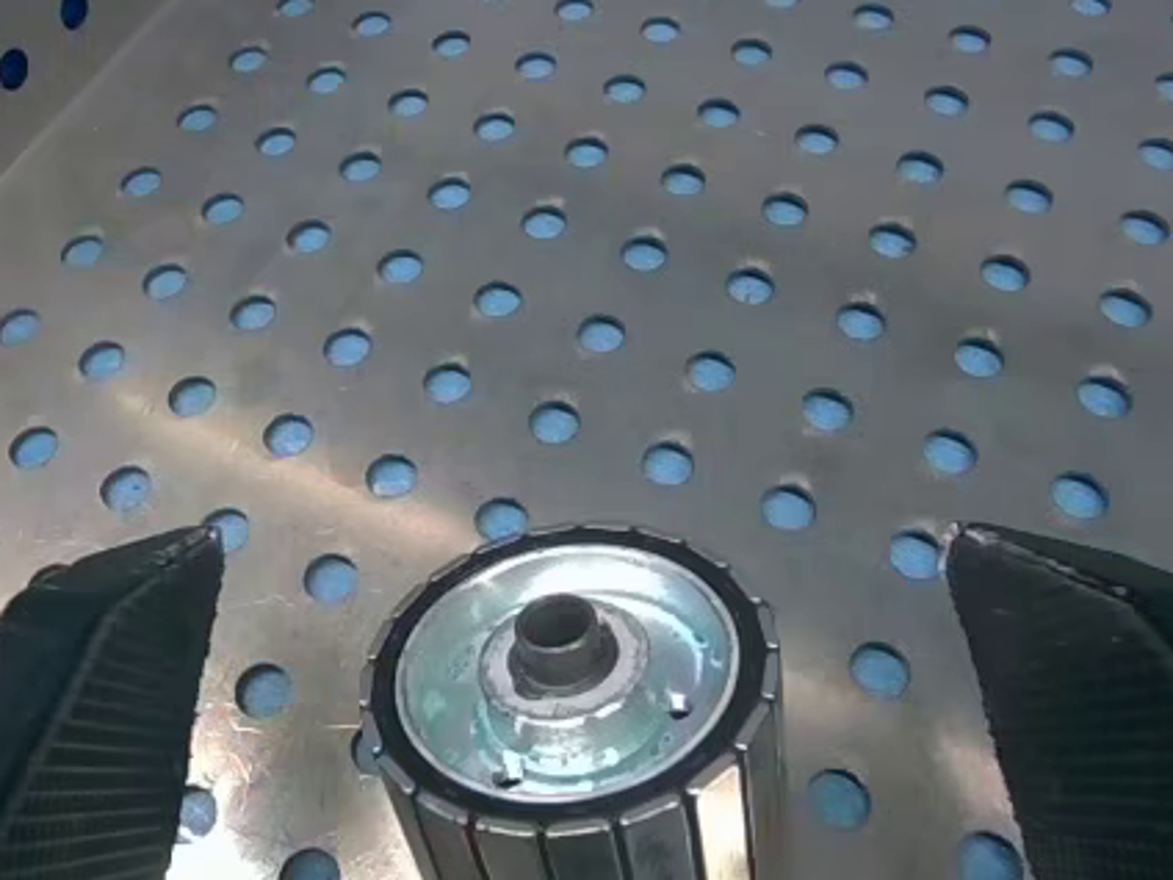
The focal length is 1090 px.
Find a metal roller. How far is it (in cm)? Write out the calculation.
Location: (571, 693)
Edge pixels: (374, 751), (778, 751)
Span in the image = 778 − 374 = 404 px
True span ≈ 4.1 cm
Depth = focal length × true span ÷ span in the image = 1090 × 4.1 ÷ 404 = 11.1 cm
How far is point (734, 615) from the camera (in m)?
0.111
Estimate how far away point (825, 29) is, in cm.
20.3
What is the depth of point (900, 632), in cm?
13.8
